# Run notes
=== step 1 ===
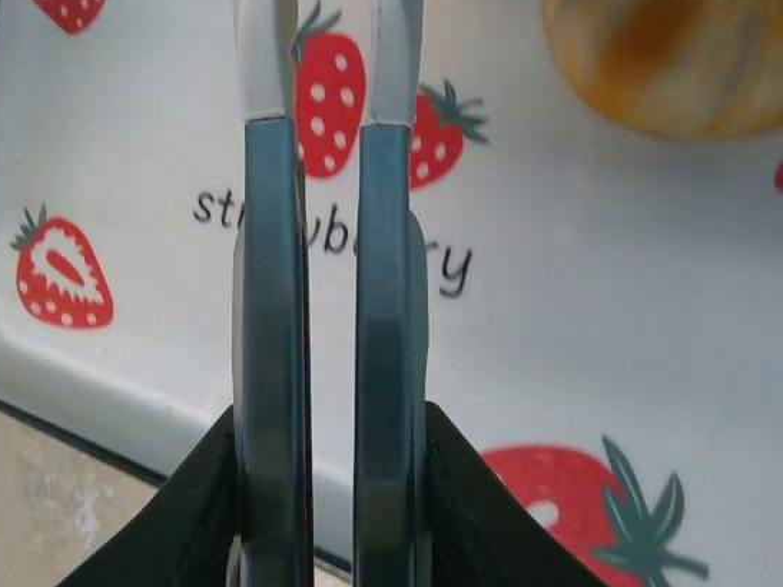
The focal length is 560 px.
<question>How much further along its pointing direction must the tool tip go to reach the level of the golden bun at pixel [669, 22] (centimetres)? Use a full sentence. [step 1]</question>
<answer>The along-axis distance from the fingertips to the golden bun at pixel [669, 22] works out to 6.2 centimeters.</answer>
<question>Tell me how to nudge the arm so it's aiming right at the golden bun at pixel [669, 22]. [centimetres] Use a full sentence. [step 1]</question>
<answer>The alignment correction needed for the golden bun at pixel [669, 22] in the gripper frame is 7.3 centimeters right and 5.9 centimeters up.</answer>
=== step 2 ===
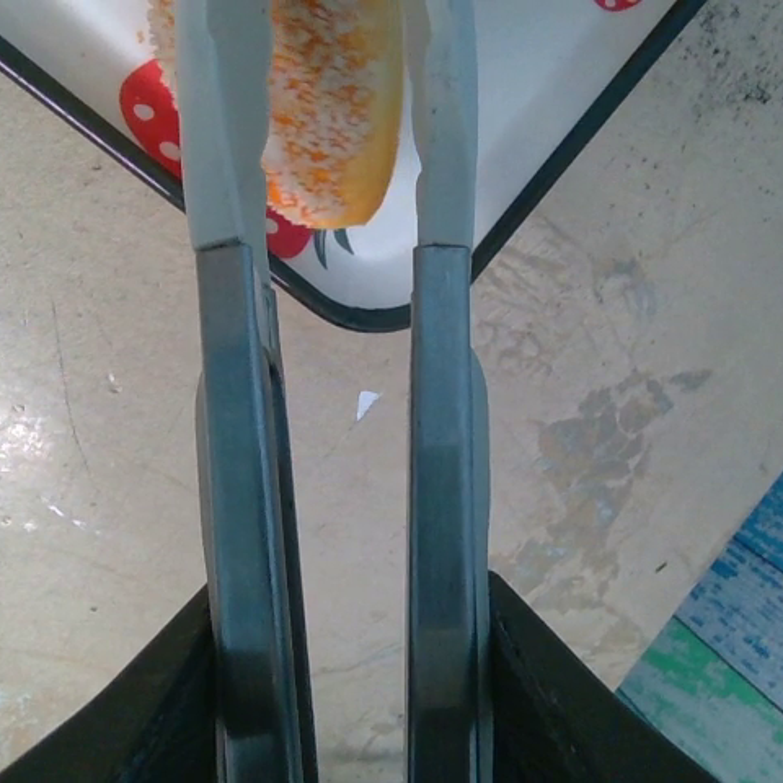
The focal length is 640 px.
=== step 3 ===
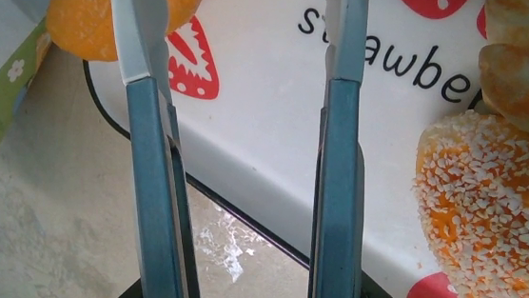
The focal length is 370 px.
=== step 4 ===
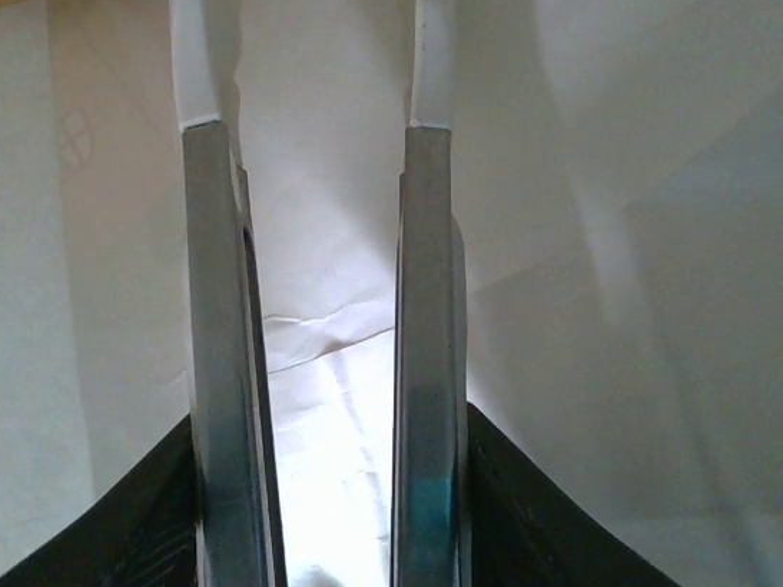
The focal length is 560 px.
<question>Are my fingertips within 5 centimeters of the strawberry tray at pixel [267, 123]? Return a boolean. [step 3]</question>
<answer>false</answer>
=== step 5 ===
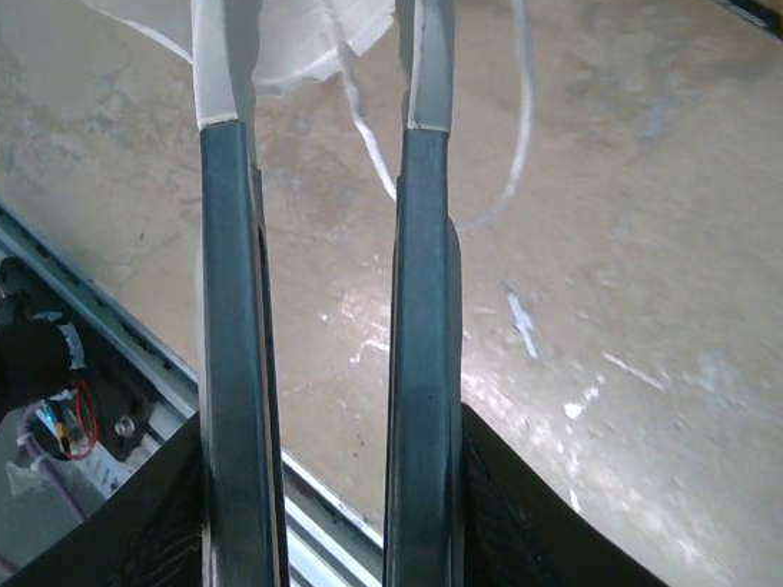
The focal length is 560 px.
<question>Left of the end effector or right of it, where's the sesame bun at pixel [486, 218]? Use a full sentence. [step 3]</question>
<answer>In the photo, the sesame bun at pixel [486, 218] is found to the right of the gripper.</answer>
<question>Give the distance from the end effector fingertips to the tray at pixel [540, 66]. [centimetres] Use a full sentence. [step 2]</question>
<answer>The distance from the fingertips to the tray at pixel [540, 66] is 20.5 centimeters.</answer>
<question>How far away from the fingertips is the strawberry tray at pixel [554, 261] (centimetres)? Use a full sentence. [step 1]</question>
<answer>The distance separating the strawberry tray at pixel [554, 261] from the fingertips is 10.5 centimeters.</answer>
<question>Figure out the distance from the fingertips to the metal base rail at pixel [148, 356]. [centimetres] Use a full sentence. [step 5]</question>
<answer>The distance separating the metal base rail at pixel [148, 356] from the fingertips is 34.4 centimeters.</answer>
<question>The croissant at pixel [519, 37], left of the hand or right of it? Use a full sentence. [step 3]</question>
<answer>Relative to the gripper, the croissant at pixel [519, 37] is on the right.</answer>
